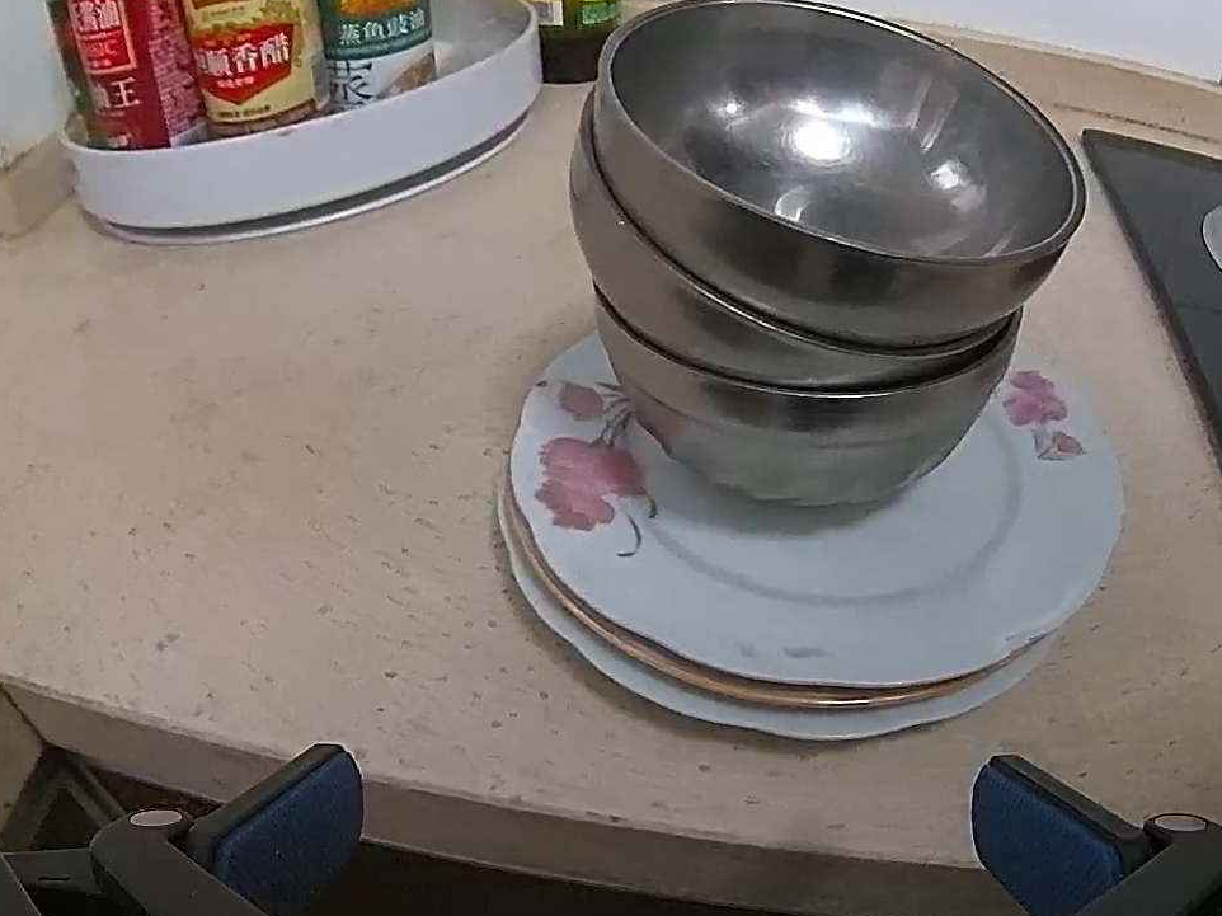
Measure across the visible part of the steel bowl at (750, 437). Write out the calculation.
Real size ≈ 9.0 cm
Edges: (631, 397), (977, 414)
Size in the image = √((977 − 631)² + (414 − 397)²) = 346 px
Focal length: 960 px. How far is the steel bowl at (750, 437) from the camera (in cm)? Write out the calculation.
Depth = focal length × real size ÷ size in the image = 960 × 9.0 ÷ 346 = 25.0 cm
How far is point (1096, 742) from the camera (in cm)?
24.7
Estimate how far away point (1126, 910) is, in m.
0.08
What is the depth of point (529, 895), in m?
0.26
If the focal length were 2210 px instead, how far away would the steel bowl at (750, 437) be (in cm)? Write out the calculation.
Depth = focal length × real size ÷ size in the image = 2210 × 9.0 ÷ 346 = 57.5 cm
